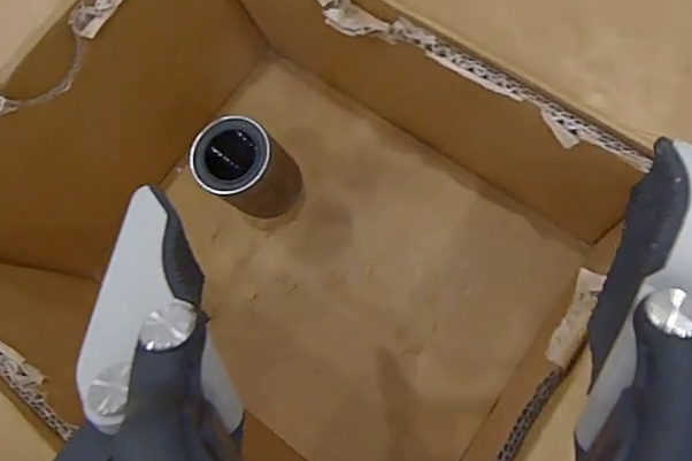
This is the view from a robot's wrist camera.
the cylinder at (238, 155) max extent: 7.6 cm.
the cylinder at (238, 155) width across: 4.5 cm.
